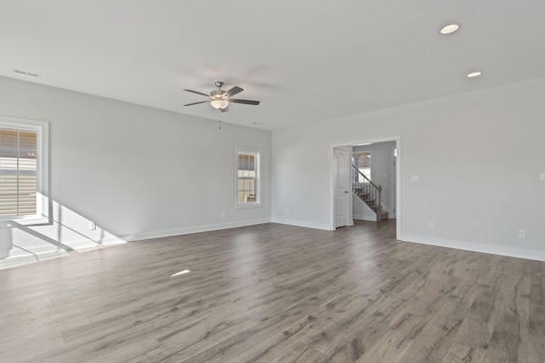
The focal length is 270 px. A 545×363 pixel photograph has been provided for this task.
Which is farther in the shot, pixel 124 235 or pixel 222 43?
pixel 124 235

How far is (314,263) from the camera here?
4095 mm

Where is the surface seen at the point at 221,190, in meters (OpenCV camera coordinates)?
(-1.39, 0.23, 7.19)

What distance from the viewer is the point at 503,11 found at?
2559 millimetres

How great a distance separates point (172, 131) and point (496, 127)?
6.45m

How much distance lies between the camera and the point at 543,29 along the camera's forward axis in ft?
9.42

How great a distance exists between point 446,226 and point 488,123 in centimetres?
199

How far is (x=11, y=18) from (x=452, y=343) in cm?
505

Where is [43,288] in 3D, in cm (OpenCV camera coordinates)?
(-268, 126, 310)

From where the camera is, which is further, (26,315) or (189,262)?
(189,262)

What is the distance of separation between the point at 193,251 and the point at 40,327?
2584mm

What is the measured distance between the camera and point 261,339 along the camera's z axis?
211 cm

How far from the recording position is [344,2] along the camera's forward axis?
8.05ft

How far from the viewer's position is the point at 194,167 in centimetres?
666

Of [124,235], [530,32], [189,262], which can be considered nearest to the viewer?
[530,32]

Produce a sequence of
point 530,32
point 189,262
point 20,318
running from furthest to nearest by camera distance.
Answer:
point 189,262 > point 530,32 > point 20,318

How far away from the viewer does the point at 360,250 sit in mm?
4889

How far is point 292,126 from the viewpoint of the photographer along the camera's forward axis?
785 centimetres

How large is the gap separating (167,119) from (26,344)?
4.97 metres

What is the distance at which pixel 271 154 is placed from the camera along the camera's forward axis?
849 cm

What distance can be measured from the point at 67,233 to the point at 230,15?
4.76 metres

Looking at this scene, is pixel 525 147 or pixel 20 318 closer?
pixel 20 318

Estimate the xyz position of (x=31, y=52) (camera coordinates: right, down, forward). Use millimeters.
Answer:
(-3132, -1672, 3426)
